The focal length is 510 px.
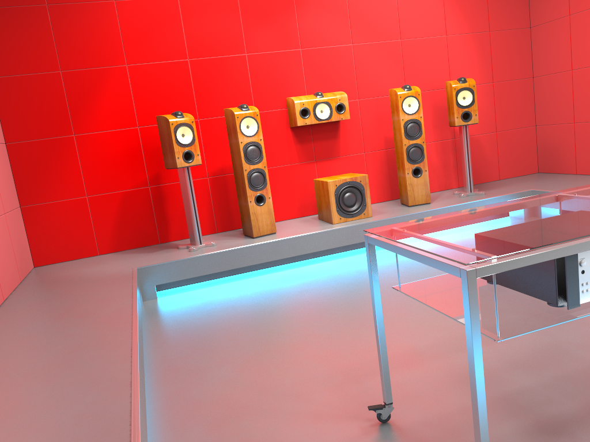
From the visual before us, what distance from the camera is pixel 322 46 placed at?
15.1 ft

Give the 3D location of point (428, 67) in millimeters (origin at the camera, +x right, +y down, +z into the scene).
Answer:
(1292, -1493, 4949)

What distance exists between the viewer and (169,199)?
14.4ft

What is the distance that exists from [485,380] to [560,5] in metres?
4.30

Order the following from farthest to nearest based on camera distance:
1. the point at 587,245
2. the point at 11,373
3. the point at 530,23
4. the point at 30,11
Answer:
1. the point at 530,23
2. the point at 30,11
3. the point at 11,373
4. the point at 587,245

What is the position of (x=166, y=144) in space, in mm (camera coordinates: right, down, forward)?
(-968, -581, 3858)

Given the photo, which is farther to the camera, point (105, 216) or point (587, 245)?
point (105, 216)

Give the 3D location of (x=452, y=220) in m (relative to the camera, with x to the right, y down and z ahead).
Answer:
(0.50, 0.00, 1.63)

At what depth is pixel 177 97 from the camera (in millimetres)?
4290

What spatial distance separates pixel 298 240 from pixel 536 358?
212cm

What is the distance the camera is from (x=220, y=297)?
3495 millimetres

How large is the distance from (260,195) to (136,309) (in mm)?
1655

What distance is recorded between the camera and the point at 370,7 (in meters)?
4.70

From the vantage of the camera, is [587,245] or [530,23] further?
[530,23]

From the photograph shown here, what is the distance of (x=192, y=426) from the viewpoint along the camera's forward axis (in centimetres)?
193

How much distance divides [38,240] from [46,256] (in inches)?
5.6

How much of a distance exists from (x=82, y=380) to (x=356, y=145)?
350 centimetres

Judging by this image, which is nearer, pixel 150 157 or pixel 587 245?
pixel 587 245

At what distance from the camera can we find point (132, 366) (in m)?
1.93

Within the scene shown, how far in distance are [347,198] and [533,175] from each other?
7.79ft

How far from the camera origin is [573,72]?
484cm

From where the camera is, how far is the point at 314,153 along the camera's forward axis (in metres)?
4.71

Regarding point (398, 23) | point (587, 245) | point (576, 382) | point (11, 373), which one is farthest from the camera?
point (398, 23)
